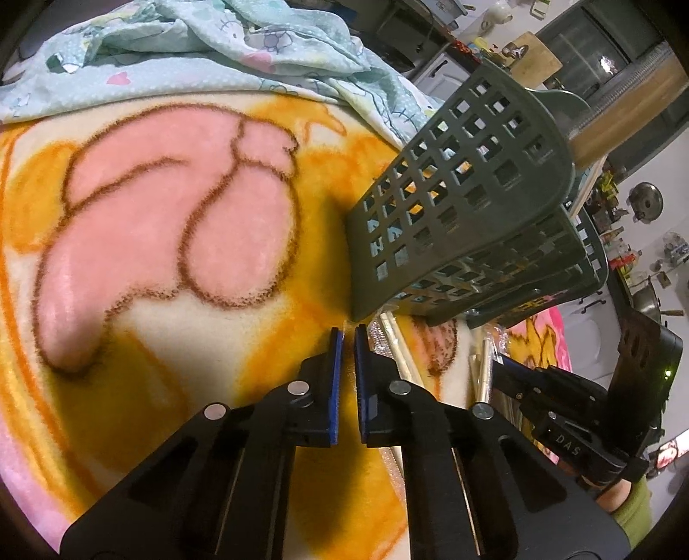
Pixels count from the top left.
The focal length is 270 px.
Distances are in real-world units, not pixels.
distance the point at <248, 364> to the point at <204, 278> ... 3.9 cm
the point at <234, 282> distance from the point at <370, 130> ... 20.0 cm
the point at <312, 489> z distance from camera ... 8.4 cm
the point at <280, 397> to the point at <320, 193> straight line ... 11.9 cm
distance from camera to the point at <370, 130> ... 22.7 cm
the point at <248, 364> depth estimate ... 9.6 cm
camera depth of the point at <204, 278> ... 9.9 cm
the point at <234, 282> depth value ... 10.6 cm
